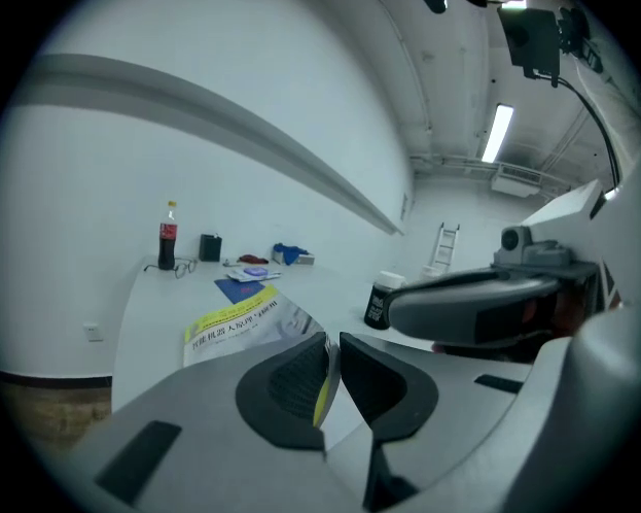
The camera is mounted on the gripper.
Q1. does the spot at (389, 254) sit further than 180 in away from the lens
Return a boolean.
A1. false

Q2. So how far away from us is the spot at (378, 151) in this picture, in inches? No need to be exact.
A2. 61 in

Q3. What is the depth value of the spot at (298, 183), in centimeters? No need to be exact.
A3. 108 cm

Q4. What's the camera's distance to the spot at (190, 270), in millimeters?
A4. 507 mm

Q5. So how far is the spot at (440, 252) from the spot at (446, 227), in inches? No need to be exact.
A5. 24 in

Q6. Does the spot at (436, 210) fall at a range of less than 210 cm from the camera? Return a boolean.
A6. false

